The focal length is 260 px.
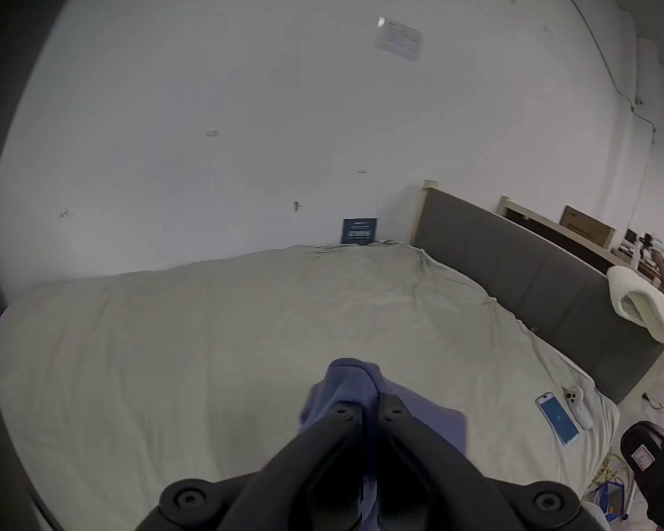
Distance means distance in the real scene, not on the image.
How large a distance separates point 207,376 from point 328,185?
2.720ft

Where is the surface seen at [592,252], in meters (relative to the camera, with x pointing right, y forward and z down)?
(1.481, 0.937, -0.114)

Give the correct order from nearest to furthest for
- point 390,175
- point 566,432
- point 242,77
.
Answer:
1. point 566,432
2. point 242,77
3. point 390,175

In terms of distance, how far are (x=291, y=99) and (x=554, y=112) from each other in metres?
2.018

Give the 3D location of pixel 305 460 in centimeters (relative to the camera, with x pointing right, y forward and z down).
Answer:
(-1.0, 6.0, 5.6)

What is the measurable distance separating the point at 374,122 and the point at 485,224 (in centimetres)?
61.4

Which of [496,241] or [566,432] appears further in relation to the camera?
[496,241]

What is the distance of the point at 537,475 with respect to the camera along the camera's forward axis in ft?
0.876

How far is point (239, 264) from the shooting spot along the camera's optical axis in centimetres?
90.2

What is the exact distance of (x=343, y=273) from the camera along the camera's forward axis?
2.934 feet

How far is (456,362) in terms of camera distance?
0.551 meters

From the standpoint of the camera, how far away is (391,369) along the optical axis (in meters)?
0.533

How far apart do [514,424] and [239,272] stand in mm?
920

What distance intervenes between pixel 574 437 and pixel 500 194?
159.4cm

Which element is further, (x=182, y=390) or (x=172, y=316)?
(x=172, y=316)

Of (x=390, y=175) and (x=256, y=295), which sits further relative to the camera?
(x=390, y=175)

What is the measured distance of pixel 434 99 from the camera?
3.221 feet

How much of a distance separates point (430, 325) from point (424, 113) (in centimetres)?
96.1

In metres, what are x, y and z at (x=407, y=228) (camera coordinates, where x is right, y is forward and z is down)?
(0.394, 1.295, -0.198)

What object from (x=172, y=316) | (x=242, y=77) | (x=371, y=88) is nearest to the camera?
(x=172, y=316)

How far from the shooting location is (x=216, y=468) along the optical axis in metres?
0.306

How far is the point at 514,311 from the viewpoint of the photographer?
2.293ft

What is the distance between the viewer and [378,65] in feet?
2.730
